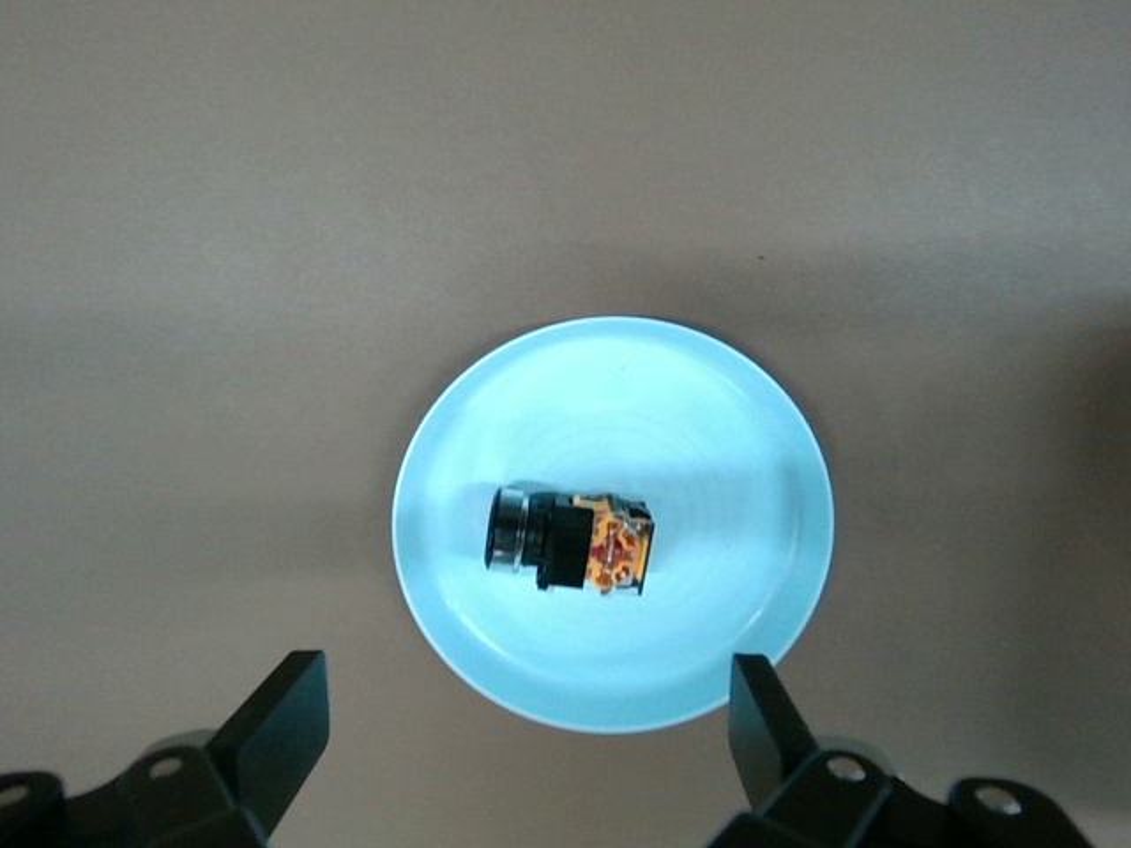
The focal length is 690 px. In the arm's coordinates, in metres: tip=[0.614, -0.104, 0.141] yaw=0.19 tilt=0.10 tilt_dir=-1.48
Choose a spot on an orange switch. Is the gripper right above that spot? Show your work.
Orange switch: pixel (576, 543)
Where the gripper would land: (548, 534)
Gap right in the image ≈ 0.011 m
Gap up in the image ≈ -0.004 m
Image right, in the arm's axes = (cos(yaw), sin(yaw)) = (cos(0.19), sin(0.19)) = (0.982, 0.189)
Image up, in the arm's axes = (-sin(yaw), cos(yaw)) = (-0.189, 0.982)
Move = gap right × image right + gap up × image up = 0.011 × (0.982, 0.189) + (-0.004) × (-0.189, 0.982) = (0.012, -0.002) m
New position = tip + move = (0.614, -0.104) + (0.012, -0.002) = (0.626, -0.106) m
Length of the move = √(0.012² + (-0.002)²) = 0.012 m
Lined up (within 0.02 m)? 0.012 < 0.02, so yes
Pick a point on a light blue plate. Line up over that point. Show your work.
Light blue plate: pixel (744, 458)
Where the gripper would land: (548, 534)
Gap right in the image ≈ 0.085 m
Gap up in the image ≈ 0.023 m
Image right, in the arm's axes = (cos(yaw), sin(yaw)) = (cos(0.19), sin(0.19)) = (0.982, 0.189)
Image up, in the arm's axes = (-sin(yaw), cos(yaw)) = (-0.189, 0.982)
Move = gap right × image right + gap up × image up = 0.085 × (0.982, 0.189) + 0.023 × (-0.189, 0.982) = (0.079, 0.039) m
New position = tip + move = (0.614, -0.104) + (0.079, 0.039) = (0.693, -0.065) m
Length of the move = √(0.079² + 0.039²) = 0.088 m
Lined up before moving (within 0.02 m)? 0.088 ≥ 0.02, so no
